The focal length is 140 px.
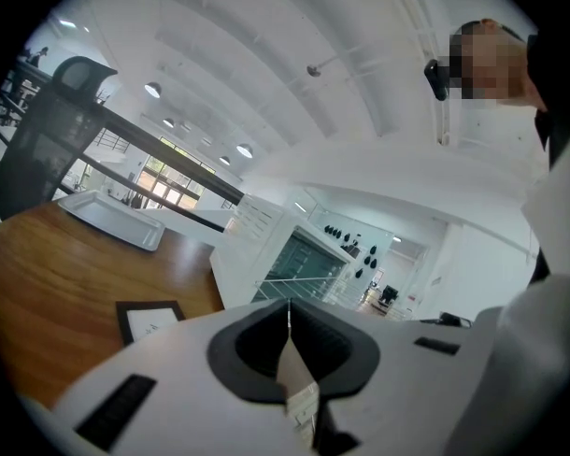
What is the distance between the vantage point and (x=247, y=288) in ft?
0.87

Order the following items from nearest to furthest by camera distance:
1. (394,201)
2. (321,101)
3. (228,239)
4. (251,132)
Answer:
(228,239) → (394,201) → (321,101) → (251,132)

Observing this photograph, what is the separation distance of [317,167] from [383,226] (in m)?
2.32

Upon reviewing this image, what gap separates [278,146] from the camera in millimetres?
4716

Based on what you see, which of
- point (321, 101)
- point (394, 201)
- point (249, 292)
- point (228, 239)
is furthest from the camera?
point (321, 101)

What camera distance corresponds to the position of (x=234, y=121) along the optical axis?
419.2cm

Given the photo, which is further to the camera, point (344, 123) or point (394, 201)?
point (344, 123)

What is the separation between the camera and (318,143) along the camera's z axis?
3.55 meters

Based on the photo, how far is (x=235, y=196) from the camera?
71.9 centimetres

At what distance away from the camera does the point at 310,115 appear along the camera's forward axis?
9.251 ft

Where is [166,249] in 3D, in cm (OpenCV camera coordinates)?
(-35.4, 6.1, 35.0)

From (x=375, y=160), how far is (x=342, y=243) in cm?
252.2

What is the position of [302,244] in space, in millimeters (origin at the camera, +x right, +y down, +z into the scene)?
(78, 74, 629)

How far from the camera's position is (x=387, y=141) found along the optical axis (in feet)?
6.88

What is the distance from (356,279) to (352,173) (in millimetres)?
2694

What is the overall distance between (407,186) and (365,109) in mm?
1564

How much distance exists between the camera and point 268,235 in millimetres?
272

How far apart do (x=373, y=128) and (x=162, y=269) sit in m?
3.41

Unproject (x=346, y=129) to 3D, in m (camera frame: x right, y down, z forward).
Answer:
(1.448, -2.368, 2.821)

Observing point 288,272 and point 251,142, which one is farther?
point 251,142

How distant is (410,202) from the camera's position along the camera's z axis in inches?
61.36

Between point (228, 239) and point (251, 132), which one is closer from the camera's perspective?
point (228, 239)

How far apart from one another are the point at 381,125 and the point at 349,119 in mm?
745
